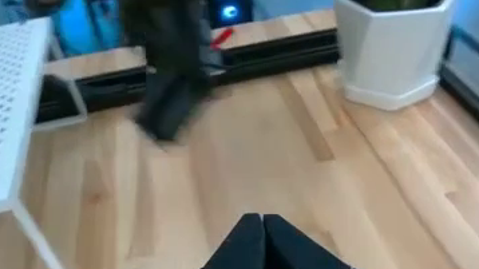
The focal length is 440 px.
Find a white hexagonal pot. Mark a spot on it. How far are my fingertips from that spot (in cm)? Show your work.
Where the fingertips would meet: pixel (270, 237), depth ≈ 10.9 cm
White hexagonal pot: pixel (390, 40), depth ≈ 49.6 cm
Ahead = object depth - fingertip depth = 49.6 - 10.9 = 38.7 cm
Right of the fingertips ≈ 17.4 cm
Down from the fingertips ≈ -15.8 cm
Distance = sqrt(ahead^2 + right^2 + down^2) = sqrt(38.7^2 + 17.4^2 + (-15.8)^2) = 45.3 cm
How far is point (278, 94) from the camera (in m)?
0.626
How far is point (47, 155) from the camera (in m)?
0.583
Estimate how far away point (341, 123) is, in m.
0.561
